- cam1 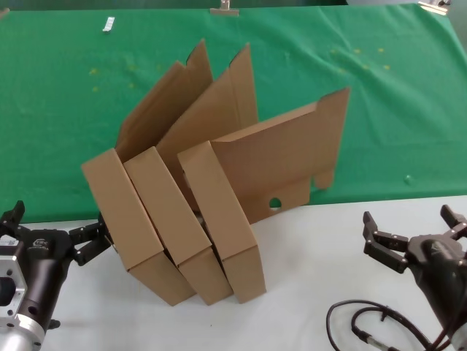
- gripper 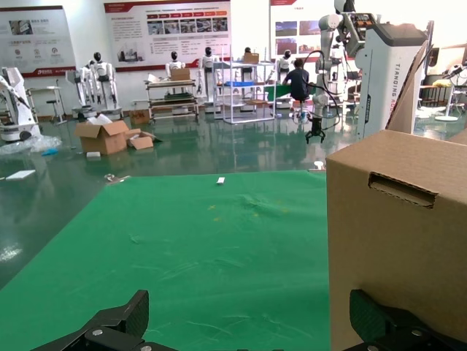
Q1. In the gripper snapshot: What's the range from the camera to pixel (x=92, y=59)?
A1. ~5.75 m

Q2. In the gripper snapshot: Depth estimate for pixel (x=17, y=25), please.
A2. ~5.43 m

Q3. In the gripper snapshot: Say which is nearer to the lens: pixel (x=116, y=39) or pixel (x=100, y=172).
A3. pixel (x=100, y=172)

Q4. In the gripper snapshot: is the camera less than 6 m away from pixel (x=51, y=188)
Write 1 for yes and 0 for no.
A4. 1

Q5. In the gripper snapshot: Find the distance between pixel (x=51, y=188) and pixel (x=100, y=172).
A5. ~0.49 m

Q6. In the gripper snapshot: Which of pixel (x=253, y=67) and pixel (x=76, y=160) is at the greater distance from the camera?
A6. pixel (x=253, y=67)

